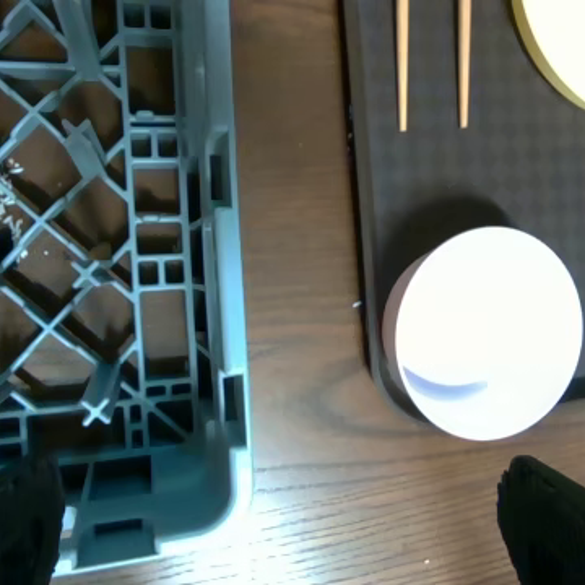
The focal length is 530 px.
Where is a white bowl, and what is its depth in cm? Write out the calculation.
Pixel: (483, 311)
Edges: (404, 389), (570, 278)
Size in pixels = √((570 - 404)² + (389 - 278)²) = 200 px
Real size ≈ 11.6 cm
Depth = focal length · real size / size in pixels = 530 · 11.6 / 200 = 30.7 cm
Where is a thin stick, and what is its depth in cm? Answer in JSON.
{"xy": [403, 72], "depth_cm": 32.0}
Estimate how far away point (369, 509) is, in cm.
33.3
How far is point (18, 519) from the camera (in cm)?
8.1
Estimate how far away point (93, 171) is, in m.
0.25
